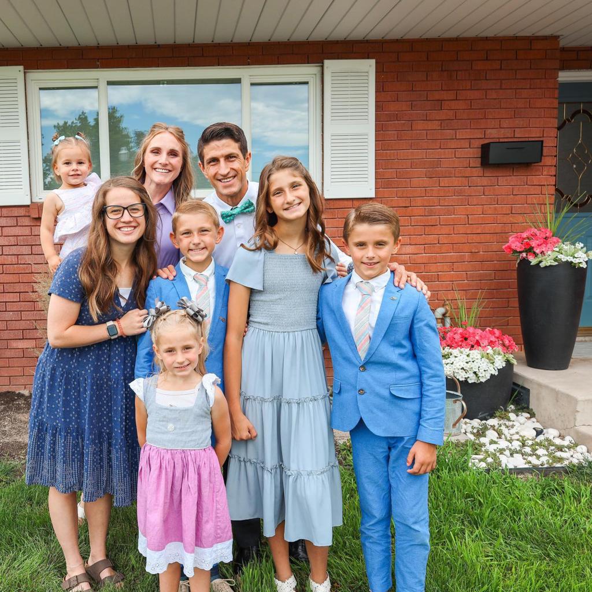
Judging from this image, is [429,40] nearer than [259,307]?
No

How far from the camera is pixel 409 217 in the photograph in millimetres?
5441

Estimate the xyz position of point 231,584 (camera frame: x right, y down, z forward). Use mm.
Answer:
(-281, 1260, 2326)

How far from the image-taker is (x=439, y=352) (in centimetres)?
200

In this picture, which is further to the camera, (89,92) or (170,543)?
(89,92)

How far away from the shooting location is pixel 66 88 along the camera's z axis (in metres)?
5.25

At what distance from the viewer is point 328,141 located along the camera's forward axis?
17.3 ft

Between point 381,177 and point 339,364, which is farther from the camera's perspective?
point 381,177

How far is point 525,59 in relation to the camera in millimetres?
5332

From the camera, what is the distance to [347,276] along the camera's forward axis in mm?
2141

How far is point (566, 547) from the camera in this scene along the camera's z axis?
8.25 ft

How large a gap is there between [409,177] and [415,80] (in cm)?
94

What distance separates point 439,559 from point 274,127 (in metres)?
4.28

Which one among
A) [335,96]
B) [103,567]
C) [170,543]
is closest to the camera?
[170,543]

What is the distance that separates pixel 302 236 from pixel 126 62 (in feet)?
12.8

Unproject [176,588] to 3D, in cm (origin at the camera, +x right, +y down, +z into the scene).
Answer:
(-46, 113, 206)

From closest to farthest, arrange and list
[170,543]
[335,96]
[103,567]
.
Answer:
[170,543]
[103,567]
[335,96]

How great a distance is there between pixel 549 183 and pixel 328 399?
4.43 metres

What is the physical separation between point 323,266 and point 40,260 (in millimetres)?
4081

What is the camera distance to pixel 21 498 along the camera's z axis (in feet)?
10.2

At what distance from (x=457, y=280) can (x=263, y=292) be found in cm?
382

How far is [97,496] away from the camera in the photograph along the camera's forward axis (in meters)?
2.24

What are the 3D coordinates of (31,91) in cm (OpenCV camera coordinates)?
(-257, -199, 518)
